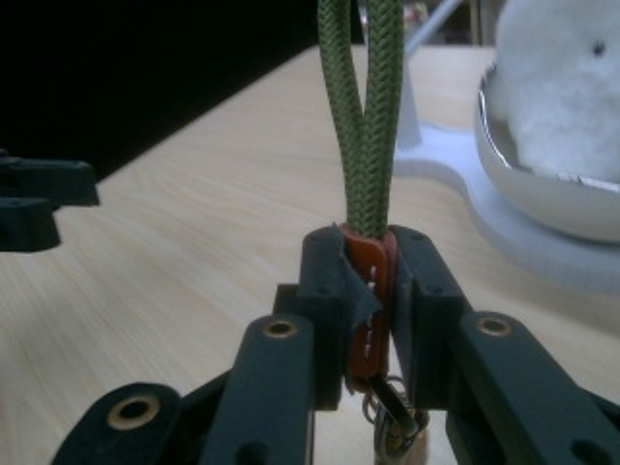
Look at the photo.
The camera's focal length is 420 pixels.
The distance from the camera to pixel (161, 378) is 25.5 centimetres.
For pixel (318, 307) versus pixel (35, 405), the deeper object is pixel (35, 405).
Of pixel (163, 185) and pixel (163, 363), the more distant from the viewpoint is pixel (163, 185).
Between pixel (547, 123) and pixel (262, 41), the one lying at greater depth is pixel (262, 41).
